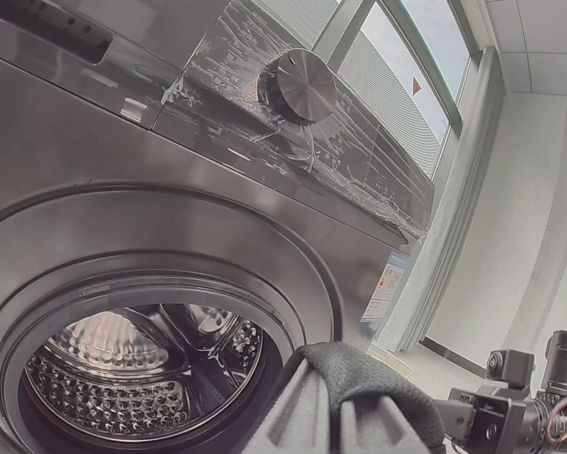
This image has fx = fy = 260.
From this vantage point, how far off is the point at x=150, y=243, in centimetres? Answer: Maybe 17.7 cm.
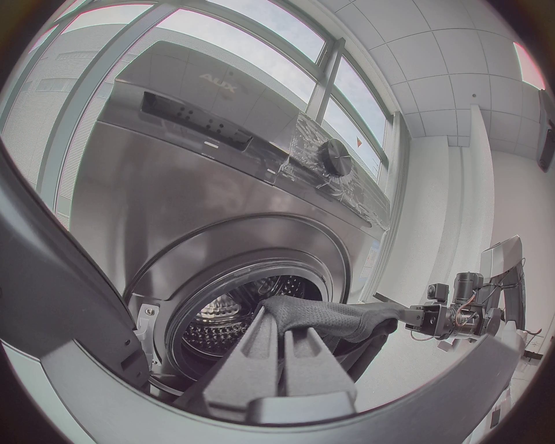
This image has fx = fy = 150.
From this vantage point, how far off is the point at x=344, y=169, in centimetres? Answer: Maybe 20.7 cm.
